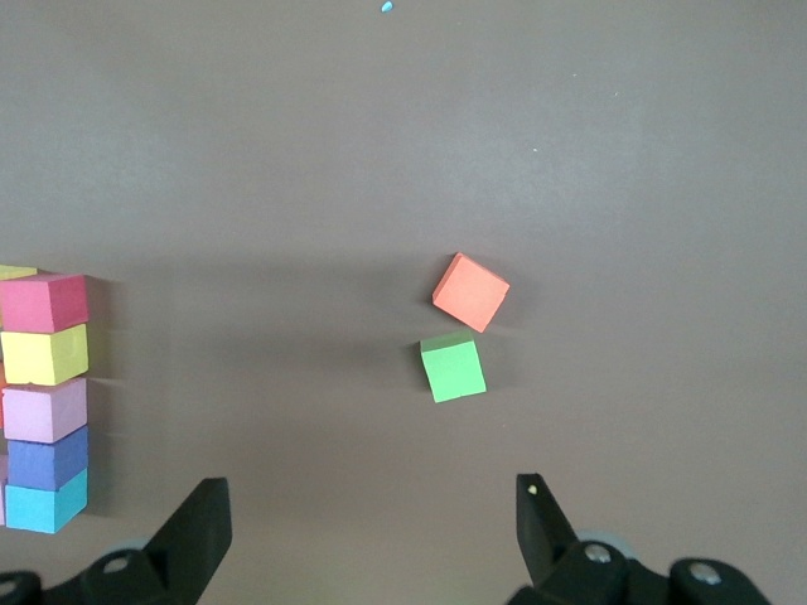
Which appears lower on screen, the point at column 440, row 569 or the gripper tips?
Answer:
the point at column 440, row 569
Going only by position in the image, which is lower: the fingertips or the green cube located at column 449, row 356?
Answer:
the fingertips
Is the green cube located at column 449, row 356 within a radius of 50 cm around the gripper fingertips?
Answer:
yes
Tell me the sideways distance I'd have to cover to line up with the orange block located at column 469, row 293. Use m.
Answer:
right by 0.081 m
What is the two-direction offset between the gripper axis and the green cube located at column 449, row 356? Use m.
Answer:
right by 0.061 m, down by 0.038 m
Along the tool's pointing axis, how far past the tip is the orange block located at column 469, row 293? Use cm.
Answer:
35.6 cm
